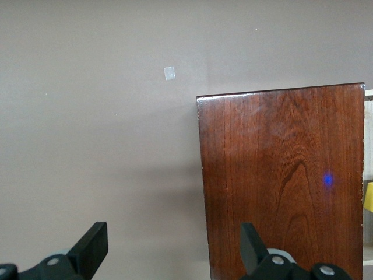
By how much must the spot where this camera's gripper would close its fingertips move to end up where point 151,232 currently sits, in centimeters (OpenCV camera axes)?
(-8.8, 17.4, 43.2)

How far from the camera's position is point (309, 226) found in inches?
14.53

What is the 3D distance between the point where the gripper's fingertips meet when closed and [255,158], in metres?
0.228

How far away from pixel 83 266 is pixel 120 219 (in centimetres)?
50.9

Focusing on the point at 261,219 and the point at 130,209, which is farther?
the point at 130,209

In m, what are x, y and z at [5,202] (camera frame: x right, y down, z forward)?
(-0.486, 0.160, 0.596)

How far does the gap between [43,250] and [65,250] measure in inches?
2.43

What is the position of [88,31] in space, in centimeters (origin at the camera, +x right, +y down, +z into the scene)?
(-23.7, -26.6, 53.5)

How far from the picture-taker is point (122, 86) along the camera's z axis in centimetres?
55.0

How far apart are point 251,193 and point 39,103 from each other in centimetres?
54.4

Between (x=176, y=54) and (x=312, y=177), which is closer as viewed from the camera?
(x=312, y=177)

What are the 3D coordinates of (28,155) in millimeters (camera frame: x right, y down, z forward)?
(-413, 33, 578)

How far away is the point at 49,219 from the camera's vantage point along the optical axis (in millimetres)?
599

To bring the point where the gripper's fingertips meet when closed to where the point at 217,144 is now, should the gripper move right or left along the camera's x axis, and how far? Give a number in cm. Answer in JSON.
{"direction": "right", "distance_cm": 5.5}

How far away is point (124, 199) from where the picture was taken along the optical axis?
1.924 ft

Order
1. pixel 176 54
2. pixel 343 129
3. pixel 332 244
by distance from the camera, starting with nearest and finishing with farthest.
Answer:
1. pixel 343 129
2. pixel 332 244
3. pixel 176 54

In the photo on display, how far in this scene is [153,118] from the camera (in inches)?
21.97

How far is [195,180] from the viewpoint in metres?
0.575

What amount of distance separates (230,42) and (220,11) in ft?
0.240

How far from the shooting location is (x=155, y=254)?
60.4 cm

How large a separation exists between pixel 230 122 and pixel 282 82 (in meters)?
0.274

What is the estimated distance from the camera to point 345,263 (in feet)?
1.234

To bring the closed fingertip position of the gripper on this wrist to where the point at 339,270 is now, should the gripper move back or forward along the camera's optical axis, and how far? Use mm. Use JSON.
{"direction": "back", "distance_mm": 71}

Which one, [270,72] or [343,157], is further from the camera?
[270,72]

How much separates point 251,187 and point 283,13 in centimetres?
42.2

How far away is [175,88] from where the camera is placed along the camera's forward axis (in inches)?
21.58

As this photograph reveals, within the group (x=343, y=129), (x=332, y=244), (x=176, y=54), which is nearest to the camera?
(x=343, y=129)
